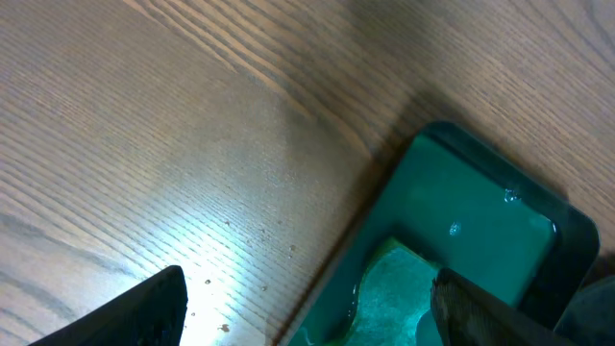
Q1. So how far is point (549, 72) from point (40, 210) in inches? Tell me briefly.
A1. roughly 18.2 in

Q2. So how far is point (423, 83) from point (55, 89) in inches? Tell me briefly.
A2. roughly 12.1 in

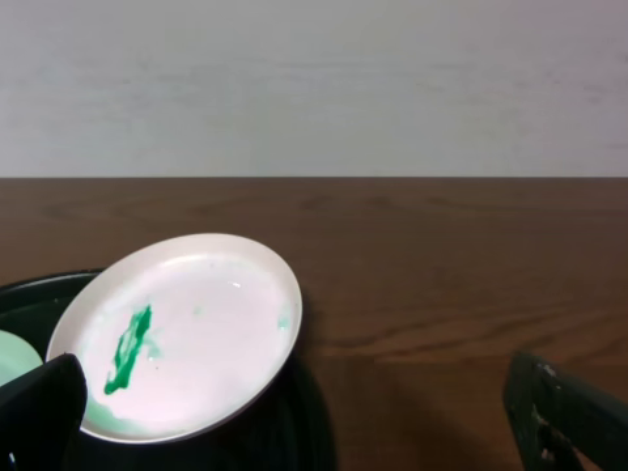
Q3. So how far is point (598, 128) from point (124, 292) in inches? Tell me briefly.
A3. roughly 23.6 in

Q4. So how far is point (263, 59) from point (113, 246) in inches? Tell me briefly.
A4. roughly 11.3 in

